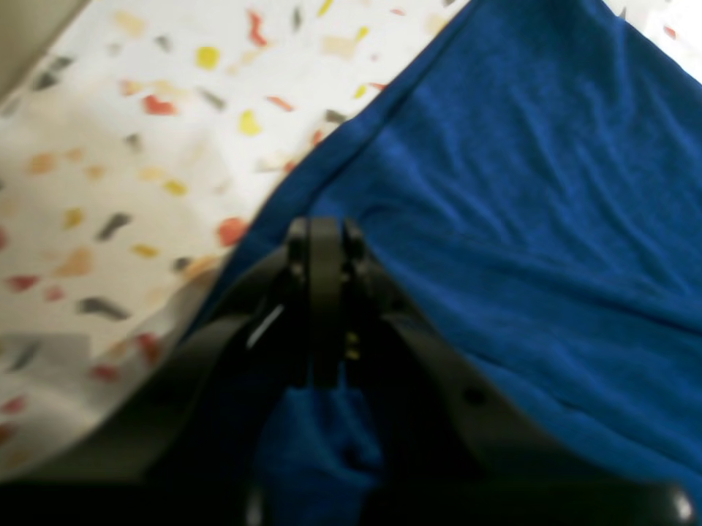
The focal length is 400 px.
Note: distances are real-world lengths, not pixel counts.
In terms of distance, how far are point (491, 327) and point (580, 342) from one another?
0.147 feet

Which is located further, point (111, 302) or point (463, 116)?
point (463, 116)

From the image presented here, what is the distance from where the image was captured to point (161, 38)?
176 millimetres

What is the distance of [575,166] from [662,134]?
5.5cm

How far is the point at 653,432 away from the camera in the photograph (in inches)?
7.46

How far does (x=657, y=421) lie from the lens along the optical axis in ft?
0.629

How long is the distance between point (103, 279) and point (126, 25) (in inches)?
4.50

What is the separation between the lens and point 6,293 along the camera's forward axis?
0.148 m

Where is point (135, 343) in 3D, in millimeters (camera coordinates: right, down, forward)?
(-90, 34, 158)

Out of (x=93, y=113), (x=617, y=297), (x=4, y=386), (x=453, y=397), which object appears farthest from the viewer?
(x=617, y=297)

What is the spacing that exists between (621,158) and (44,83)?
0.274m

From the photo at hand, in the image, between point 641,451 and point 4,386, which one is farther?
point 641,451

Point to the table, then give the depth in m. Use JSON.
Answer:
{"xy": [86, 167], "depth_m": 0.162}

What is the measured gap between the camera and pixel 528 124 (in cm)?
20.9

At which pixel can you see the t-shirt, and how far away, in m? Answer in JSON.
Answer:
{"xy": [540, 182], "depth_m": 0.205}

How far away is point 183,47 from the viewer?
0.179 meters

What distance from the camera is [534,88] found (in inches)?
8.37

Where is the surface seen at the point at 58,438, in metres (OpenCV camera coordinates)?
(-0.110, 0.066, 0.139)

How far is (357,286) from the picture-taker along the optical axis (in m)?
0.096
